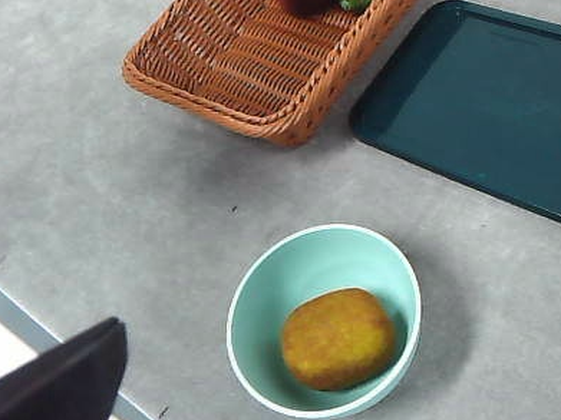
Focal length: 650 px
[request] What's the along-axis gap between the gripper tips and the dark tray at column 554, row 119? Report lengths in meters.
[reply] 0.358 meters.
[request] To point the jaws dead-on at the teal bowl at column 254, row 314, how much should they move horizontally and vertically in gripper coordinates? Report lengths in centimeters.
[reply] Left: 7.1 centimeters, then down: 15.7 centimeters.
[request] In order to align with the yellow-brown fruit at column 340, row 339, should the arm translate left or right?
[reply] Left.
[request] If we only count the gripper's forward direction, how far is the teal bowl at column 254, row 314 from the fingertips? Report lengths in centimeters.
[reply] 25.0 centimeters.
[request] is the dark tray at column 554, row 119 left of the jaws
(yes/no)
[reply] No.
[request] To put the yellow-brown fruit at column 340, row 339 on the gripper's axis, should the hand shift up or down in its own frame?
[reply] Down.
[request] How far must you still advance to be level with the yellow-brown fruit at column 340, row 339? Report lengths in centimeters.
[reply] 21.9 centimeters.
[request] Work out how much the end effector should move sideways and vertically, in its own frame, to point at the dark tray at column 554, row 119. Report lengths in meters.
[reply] Right: 0.140 meters, then down: 0.058 meters.
